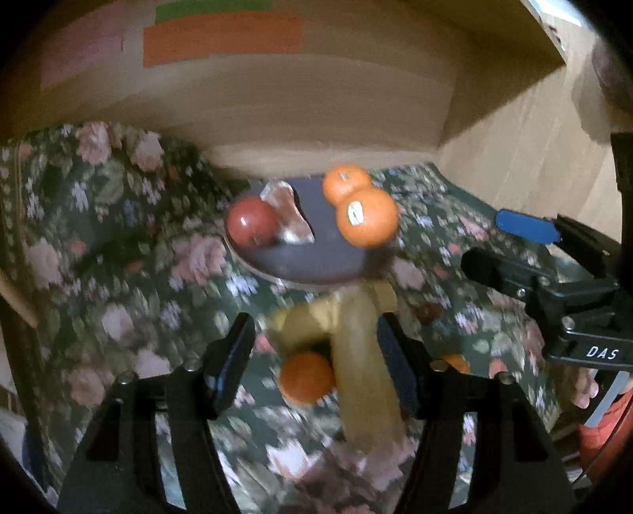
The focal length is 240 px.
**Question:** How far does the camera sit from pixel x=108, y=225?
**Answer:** It's roughly 17.6 centimetres from the lens.

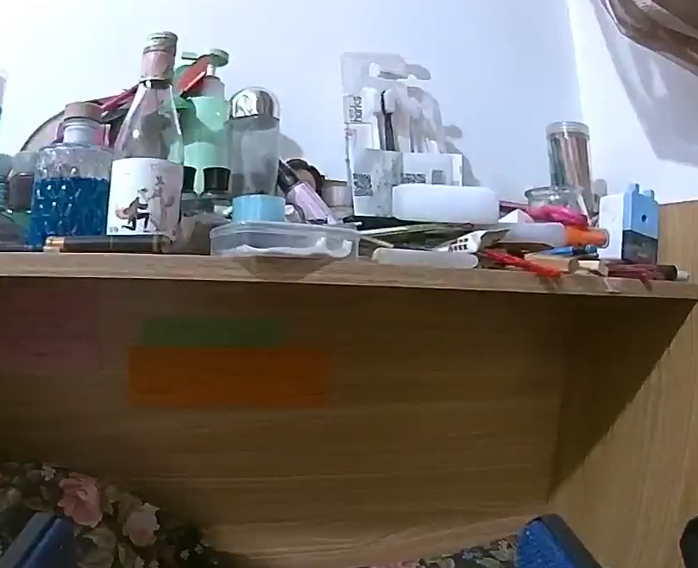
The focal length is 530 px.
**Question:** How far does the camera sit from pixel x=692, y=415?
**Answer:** It's roughly 42.5 centimetres from the lens.

